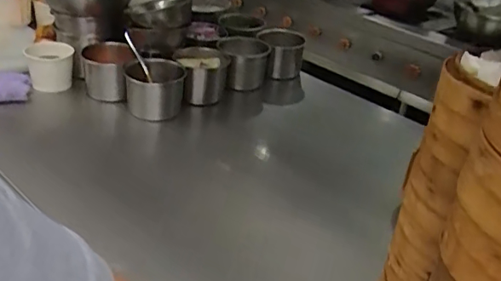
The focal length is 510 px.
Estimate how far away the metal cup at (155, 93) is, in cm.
101.6
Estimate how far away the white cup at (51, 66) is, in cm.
106.9
